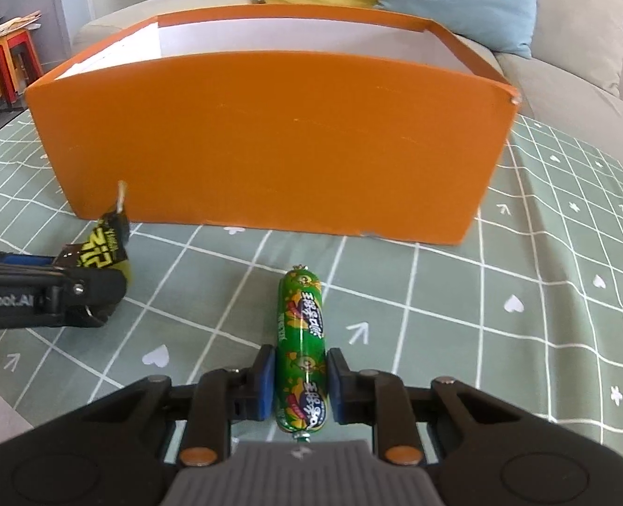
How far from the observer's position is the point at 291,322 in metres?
0.132

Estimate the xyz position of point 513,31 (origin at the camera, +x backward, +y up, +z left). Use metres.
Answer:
(-0.648, 0.573, -0.515)

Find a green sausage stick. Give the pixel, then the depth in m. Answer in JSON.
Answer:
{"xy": [302, 345], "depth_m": 0.124}

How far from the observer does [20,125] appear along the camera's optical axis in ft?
1.256

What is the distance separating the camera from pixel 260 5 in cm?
28.5

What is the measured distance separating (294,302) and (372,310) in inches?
2.58

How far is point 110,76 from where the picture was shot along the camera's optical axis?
146 millimetres

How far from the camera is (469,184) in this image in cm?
18.5

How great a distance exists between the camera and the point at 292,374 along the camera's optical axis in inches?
4.57

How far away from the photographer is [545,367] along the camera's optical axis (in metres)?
0.162

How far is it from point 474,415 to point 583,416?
0.475 feet

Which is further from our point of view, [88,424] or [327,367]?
[327,367]

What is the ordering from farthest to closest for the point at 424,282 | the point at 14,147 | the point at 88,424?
the point at 14,147
the point at 424,282
the point at 88,424

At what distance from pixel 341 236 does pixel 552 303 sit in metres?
0.151

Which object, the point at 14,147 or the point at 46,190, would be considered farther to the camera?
the point at 14,147

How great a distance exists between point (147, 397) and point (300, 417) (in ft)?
0.179

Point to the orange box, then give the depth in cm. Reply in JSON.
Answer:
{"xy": [270, 143], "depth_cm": 17.7}

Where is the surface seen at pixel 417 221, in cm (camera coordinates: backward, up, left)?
(-21.1, 2.0, -6.6)

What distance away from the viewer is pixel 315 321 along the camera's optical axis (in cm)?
13.4
